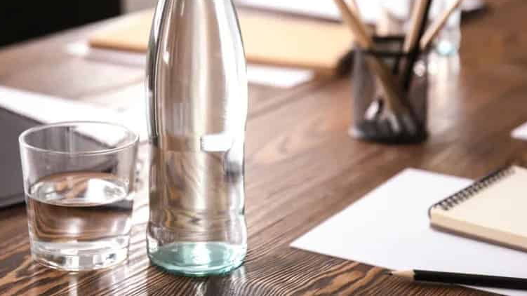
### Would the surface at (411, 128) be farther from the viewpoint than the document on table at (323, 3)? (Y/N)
N

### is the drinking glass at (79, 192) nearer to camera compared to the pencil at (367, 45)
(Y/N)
Y

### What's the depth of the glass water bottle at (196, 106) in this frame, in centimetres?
106.2 centimetres

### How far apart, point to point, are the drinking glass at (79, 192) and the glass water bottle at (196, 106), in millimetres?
101 millimetres

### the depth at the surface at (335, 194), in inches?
47.4 inches

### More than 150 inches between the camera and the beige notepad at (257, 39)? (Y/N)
N

